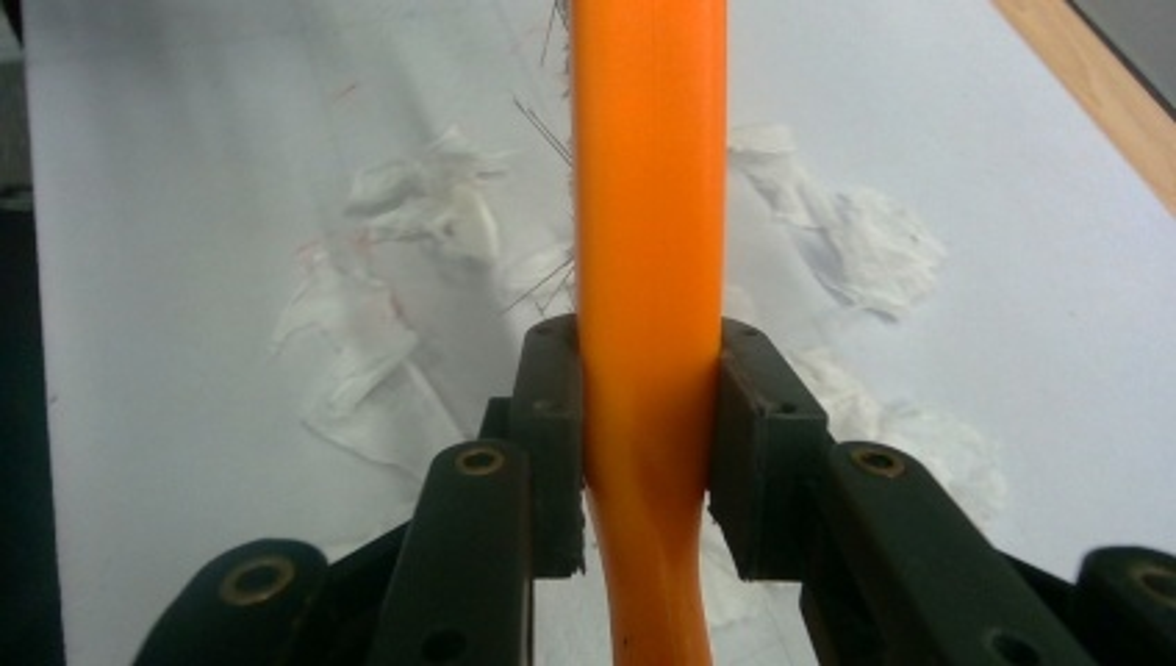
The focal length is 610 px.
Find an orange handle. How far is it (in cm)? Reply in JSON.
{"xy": [647, 43], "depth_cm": 8.0}
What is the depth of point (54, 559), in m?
0.178
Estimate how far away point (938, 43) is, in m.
0.343
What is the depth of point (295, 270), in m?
0.225
